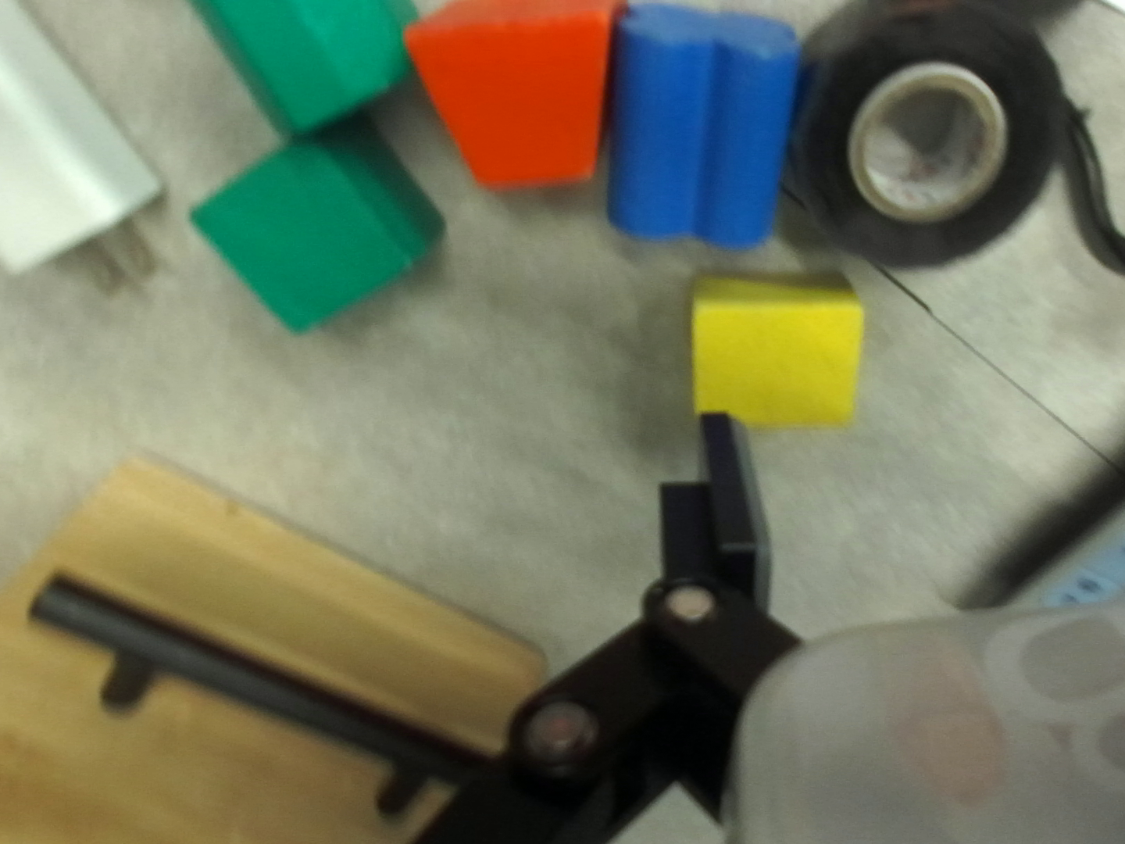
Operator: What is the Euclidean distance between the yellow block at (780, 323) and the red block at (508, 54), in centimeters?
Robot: 8.3 centimeters
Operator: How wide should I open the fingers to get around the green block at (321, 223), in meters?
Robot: 0.046 meters
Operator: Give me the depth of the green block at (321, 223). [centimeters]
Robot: 19.5 centimeters
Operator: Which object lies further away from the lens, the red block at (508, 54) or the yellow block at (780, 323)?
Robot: the yellow block
